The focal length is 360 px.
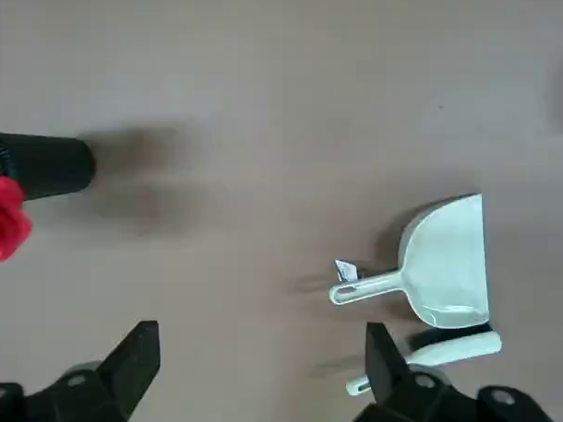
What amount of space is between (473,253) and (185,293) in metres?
0.526

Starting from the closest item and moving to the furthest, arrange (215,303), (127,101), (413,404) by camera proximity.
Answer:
1. (413,404)
2. (127,101)
3. (215,303)

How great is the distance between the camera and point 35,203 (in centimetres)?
64.5

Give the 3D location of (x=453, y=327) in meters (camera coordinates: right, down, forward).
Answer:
(0.303, 0.206, 0.623)

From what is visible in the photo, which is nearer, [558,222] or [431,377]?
[431,377]

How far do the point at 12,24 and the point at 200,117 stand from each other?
13.60 inches

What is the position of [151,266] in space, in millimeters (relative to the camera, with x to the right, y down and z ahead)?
(-237, 102, 656)

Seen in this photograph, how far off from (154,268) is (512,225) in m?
0.646

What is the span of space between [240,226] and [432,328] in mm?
401

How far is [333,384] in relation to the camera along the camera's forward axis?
2.227 feet

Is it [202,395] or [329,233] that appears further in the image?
[202,395]

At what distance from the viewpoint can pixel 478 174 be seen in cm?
61.3

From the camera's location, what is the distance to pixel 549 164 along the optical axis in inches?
23.93

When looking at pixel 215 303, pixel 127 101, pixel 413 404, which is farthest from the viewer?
pixel 215 303

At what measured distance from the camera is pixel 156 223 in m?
0.643

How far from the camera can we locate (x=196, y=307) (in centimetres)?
66.4

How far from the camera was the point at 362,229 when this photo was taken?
24.92 inches

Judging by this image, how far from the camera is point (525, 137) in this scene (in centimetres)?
60.2

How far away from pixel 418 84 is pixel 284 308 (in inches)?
17.92

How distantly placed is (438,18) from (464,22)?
4.3 cm

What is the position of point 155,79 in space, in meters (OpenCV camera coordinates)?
(-0.213, -0.223, 0.605)

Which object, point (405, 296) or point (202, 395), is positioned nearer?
point (405, 296)

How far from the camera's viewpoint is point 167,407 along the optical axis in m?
0.698
